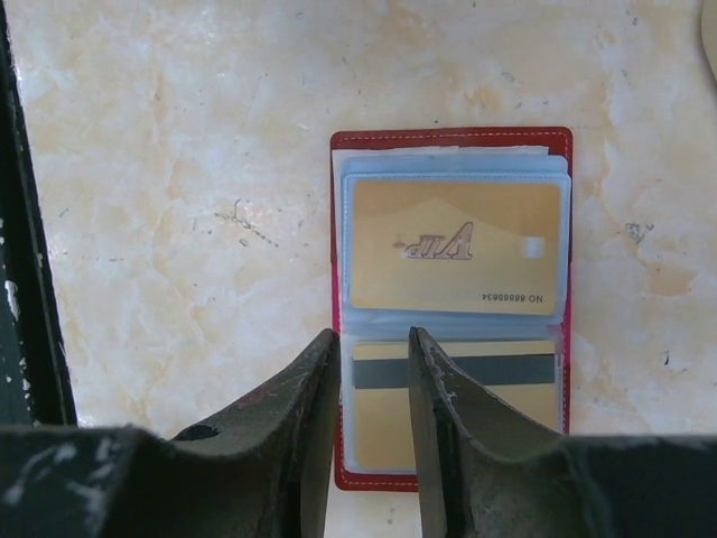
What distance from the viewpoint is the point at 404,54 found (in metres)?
0.211

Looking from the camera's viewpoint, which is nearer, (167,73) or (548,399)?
(548,399)

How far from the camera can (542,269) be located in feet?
0.645

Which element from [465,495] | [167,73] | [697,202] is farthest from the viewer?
[167,73]

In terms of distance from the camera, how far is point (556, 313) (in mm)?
198

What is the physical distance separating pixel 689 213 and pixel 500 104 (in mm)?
95

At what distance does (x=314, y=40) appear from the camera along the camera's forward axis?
215 millimetres

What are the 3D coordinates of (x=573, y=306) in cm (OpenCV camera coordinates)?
(9.5, 1.7, 20.8)

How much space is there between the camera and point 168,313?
22.7 centimetres

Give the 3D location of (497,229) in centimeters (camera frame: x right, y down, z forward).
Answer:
(5.8, -1.6, 19.8)

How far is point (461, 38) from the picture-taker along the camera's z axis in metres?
0.208

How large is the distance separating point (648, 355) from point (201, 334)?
201mm

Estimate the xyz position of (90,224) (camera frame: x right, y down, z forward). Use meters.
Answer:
(-0.123, -0.020, 0.230)

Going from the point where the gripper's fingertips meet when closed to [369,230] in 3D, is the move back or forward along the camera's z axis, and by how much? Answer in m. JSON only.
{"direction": "forward", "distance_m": 0.056}

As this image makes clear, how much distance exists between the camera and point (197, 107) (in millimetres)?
222

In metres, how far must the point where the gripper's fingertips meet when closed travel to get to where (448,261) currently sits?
0.067

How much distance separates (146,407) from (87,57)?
0.163m

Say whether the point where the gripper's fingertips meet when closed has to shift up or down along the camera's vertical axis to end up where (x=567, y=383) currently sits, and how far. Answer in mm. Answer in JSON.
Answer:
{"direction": "down", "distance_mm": 29}

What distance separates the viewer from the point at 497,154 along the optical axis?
0.199m

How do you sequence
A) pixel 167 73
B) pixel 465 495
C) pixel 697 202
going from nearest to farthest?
pixel 465 495 < pixel 697 202 < pixel 167 73

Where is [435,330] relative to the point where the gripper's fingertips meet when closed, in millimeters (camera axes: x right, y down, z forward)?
(28, 4, 56)

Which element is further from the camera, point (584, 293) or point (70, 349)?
point (70, 349)

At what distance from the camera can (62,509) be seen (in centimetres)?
3.1

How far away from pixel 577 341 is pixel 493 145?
3.67 inches

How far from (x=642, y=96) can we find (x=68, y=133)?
25.7cm

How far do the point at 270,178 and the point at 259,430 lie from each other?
0.161m

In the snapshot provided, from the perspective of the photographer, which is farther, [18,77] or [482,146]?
[18,77]
